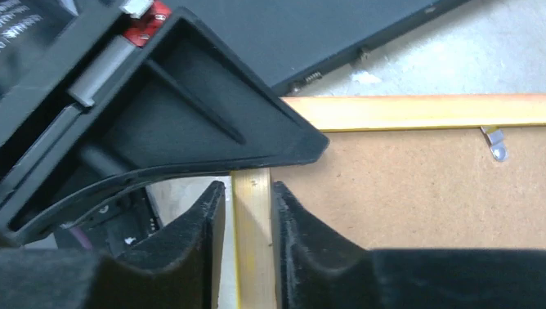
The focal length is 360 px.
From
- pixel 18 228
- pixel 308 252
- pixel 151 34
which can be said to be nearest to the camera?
pixel 308 252

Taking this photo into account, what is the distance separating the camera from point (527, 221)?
194 mm

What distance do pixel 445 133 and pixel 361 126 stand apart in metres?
0.046

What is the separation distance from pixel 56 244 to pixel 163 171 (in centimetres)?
35.5

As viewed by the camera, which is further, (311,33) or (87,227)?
(87,227)

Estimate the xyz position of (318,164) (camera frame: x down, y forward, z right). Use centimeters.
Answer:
(0.5, 16.8, 2.1)

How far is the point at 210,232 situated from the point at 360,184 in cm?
9.7

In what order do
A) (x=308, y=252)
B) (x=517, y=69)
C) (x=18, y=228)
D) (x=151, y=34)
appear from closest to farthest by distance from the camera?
(x=308, y=252) → (x=18, y=228) → (x=151, y=34) → (x=517, y=69)

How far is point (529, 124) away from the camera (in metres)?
0.182

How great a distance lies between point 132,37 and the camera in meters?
0.131

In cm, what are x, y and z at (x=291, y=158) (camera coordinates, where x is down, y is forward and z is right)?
(0.2, 14.6, 0.7)

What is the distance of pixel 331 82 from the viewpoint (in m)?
0.347

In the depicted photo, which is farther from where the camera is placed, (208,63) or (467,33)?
(467,33)

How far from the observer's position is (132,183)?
13.1 cm

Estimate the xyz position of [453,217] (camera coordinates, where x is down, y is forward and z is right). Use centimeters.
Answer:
(3.2, 18.7, 9.2)

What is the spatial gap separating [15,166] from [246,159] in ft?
0.265

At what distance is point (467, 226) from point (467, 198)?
0.049 feet

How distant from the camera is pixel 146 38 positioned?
131mm

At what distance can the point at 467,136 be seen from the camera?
0.181m

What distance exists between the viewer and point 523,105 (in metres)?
0.179

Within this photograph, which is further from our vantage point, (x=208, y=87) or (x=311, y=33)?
(x=311, y=33)

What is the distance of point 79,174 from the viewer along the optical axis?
0.409 ft

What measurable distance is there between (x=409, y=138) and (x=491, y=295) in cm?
15.1
